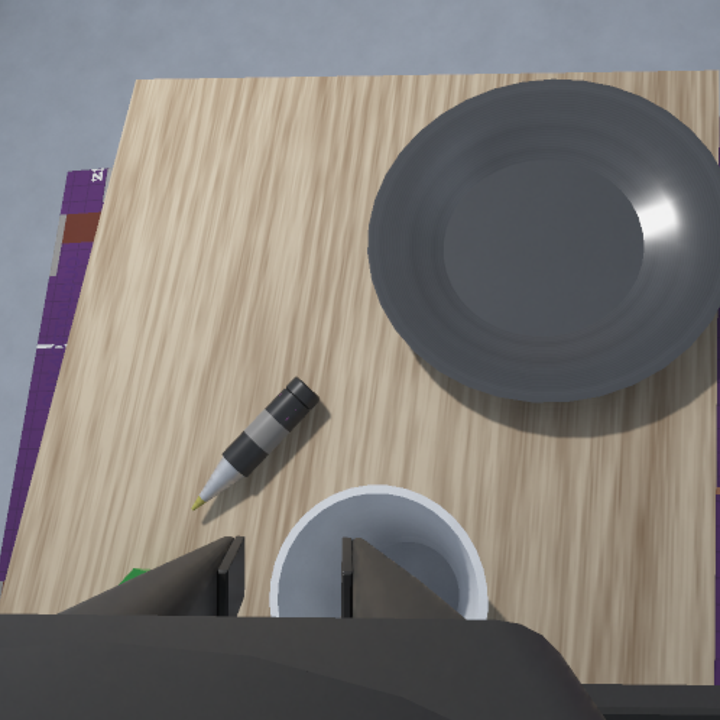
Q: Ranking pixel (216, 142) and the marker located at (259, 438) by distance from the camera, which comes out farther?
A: Pixel (216, 142).
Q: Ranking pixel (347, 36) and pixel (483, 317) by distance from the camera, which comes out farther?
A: Pixel (347, 36).
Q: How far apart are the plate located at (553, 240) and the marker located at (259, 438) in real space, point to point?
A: Approximately 187 millimetres.
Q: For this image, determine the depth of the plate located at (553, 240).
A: Approximately 374 millimetres.
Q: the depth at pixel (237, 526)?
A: Approximately 362 millimetres.
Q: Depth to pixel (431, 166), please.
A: Approximately 390 millimetres.
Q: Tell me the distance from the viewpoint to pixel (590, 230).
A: Approximately 372 millimetres.
